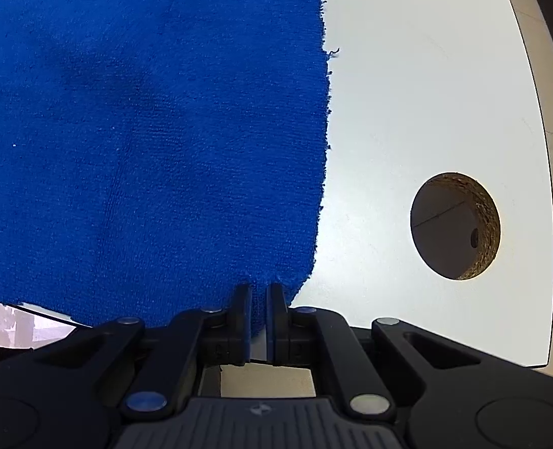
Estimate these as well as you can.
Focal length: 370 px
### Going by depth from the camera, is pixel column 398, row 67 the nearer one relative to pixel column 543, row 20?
Yes

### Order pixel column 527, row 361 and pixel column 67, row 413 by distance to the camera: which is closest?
Pixel column 67, row 413

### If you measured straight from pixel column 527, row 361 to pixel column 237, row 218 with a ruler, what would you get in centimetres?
19.2 centimetres

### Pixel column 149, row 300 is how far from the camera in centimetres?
18.1 centimetres

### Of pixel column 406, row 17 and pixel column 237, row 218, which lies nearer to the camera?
Pixel column 237, row 218

